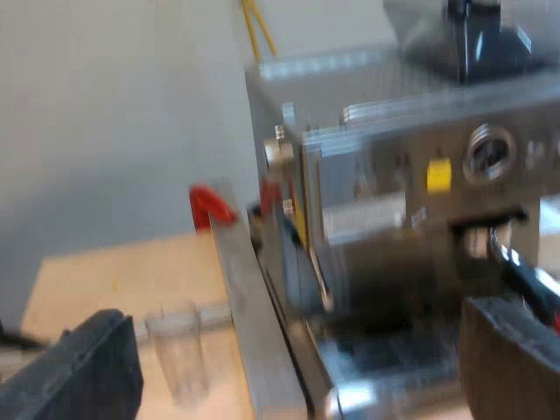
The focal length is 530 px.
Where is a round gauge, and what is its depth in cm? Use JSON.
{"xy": [491, 152], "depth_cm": 42.4}
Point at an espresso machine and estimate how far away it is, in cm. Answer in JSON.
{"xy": [409, 157], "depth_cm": 40.5}
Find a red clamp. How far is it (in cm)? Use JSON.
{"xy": [206, 203], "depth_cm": 85.0}
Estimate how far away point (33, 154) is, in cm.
126.7
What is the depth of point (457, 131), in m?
0.406
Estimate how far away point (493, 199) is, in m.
0.447
